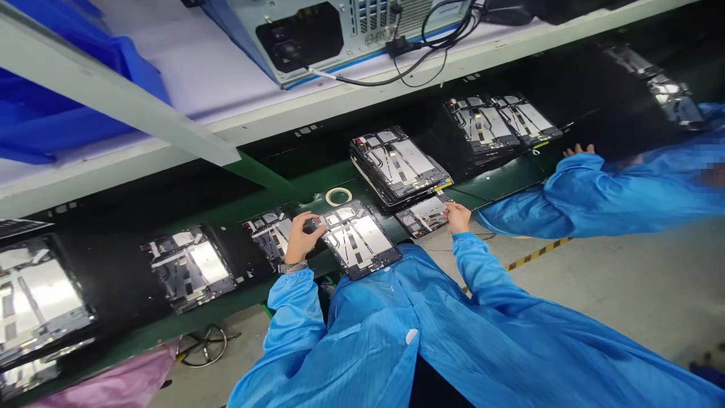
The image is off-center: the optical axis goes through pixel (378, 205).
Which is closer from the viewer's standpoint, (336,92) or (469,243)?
(336,92)

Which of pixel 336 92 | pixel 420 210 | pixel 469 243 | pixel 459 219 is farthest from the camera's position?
pixel 420 210

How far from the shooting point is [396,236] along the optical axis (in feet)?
2.336

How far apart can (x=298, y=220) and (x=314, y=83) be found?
37.9cm

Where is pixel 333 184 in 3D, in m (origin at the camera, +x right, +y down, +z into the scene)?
(-0.187, -0.114, 0.734)

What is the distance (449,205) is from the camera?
553mm

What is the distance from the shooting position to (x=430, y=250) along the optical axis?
4.640 feet

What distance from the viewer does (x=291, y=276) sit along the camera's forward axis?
391mm

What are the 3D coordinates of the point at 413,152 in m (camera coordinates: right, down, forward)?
(0.092, -0.188, 0.474)

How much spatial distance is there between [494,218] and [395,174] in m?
0.795

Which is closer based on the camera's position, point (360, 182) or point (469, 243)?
point (469, 243)

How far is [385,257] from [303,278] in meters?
0.201

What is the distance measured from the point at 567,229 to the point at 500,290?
0.628 m

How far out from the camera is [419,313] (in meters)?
0.235

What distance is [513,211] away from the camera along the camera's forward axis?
888mm

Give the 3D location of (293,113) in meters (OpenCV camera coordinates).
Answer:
(-0.152, -0.217, 0.314)

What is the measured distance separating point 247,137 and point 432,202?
61.4 cm

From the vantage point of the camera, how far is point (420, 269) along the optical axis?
462mm

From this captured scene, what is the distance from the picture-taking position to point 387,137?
1.574ft

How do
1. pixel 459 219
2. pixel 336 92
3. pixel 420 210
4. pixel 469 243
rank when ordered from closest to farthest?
pixel 336 92 → pixel 469 243 → pixel 459 219 → pixel 420 210

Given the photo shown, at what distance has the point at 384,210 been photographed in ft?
2.169

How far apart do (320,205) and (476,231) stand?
1.272 m

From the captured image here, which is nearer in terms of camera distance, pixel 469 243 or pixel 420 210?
pixel 469 243
